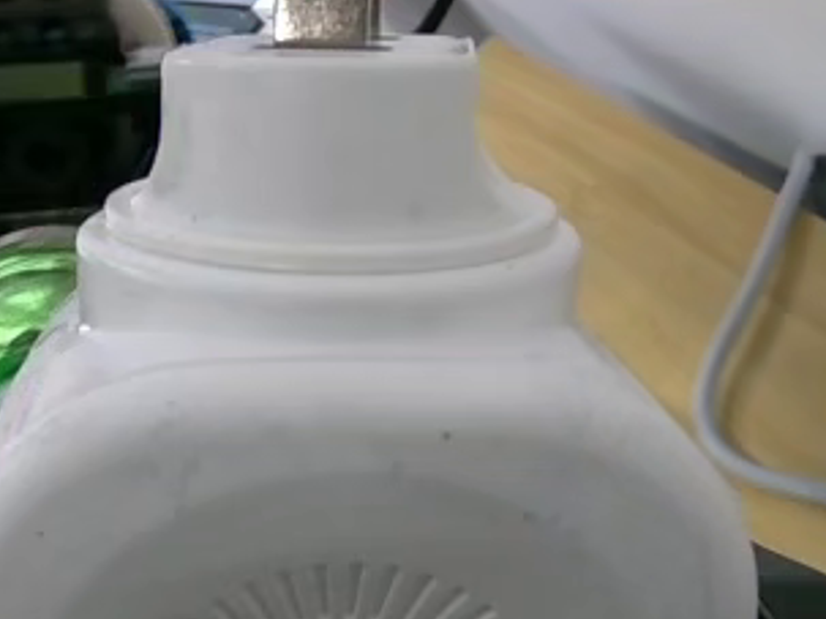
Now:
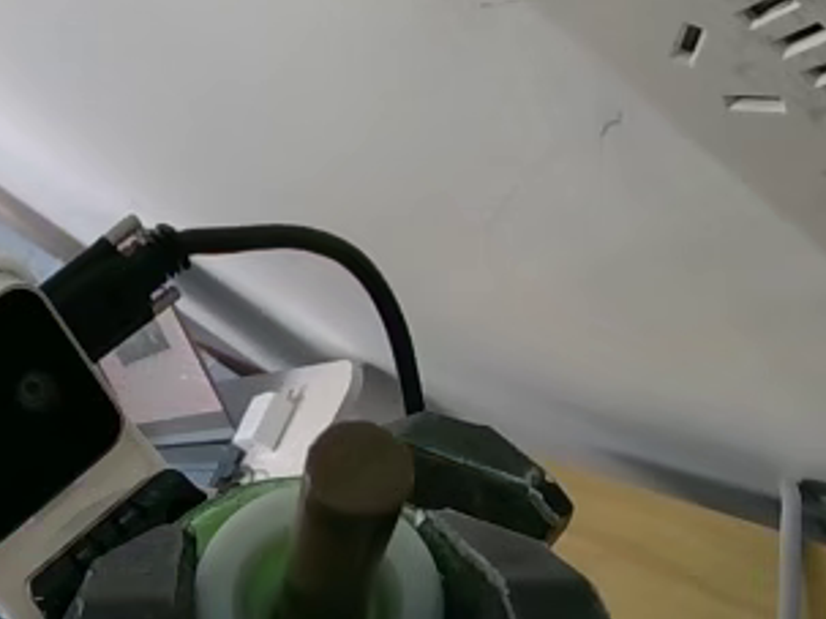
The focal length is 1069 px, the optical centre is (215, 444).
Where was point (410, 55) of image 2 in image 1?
out of view
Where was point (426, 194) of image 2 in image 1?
out of view
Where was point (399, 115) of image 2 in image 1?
out of view
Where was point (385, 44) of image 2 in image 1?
out of view
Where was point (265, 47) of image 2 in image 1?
out of view
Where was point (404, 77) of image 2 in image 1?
out of view
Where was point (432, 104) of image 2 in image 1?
out of view
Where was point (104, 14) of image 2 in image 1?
out of view
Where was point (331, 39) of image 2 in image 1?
out of view
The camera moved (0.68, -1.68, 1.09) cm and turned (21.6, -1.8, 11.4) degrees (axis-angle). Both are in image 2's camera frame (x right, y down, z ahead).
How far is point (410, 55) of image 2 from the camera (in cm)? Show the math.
Match in image 1: out of view, so can't triangulate
Depth by eye ~ 33.4 cm
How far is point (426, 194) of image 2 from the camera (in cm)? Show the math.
Match in image 1: out of view, so can't triangulate
Depth by eye ~ 43.6 cm
